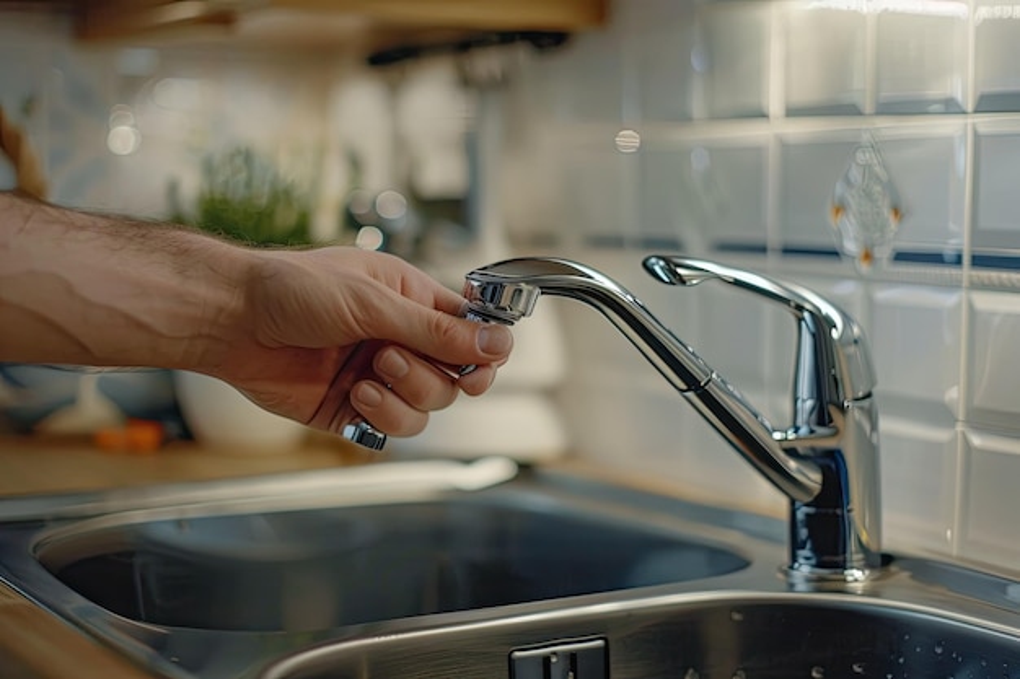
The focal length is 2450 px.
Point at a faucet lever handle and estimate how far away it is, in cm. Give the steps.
Position in the image: (810, 311)
Edge pixels: (649, 256), (874, 372)
Size in pixels = sqrt((874 - 649)^2 + (372 - 256)^2) = 253 px
Real size: about 12.0 cm
Depth = focal length * real size / size in pixels = 2450 * 12.0 / 253 = 116.2 cm
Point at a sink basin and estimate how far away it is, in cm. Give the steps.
Position in the image: (369, 560)
Edge pixels: (51, 570), (740, 556)
Size in pixels = sqrt((740 - 51)^2 + (570 - 556)^2) = 689 px
Real size: about 36.7 cm
Depth = focal length * real size / size in pixels = 2450 * 36.7 / 689 = 130.5 cm
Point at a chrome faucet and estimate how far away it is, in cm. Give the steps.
Position in the image: (781, 455)
Edge pixels: (510, 259), (879, 494)
Size in pixels = sqrt((879 - 510)^2 + (494 - 259)^2) = 437 px
Real size: about 20.7 cm
Depth = focal length * real size / size in pixels = 2450 * 20.7 / 437 = 116.1 cm
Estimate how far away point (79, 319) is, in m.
1.109
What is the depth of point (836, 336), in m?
1.155
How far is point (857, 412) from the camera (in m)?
1.162
